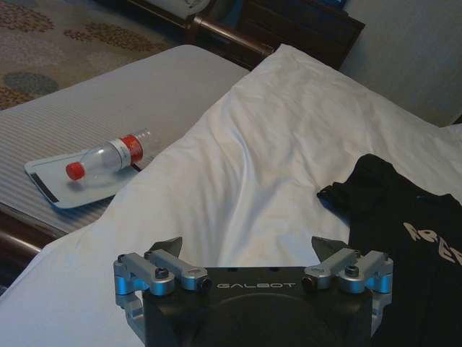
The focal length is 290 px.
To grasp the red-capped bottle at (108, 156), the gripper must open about 5.9 cm.
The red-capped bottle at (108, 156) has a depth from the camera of 56.7 cm.
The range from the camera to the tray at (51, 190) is 50.6 cm.
